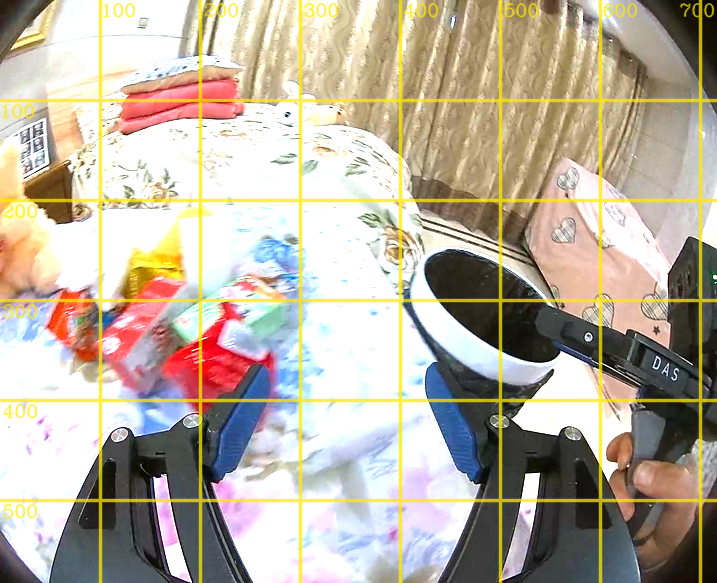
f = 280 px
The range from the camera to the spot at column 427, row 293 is 0.254 meters.
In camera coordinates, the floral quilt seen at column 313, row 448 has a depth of 0.155 meters.
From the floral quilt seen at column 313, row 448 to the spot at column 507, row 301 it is 0.332 meters.
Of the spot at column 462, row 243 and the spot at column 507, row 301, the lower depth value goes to the spot at column 507, row 301.
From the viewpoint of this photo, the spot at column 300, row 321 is 0.244 meters away.
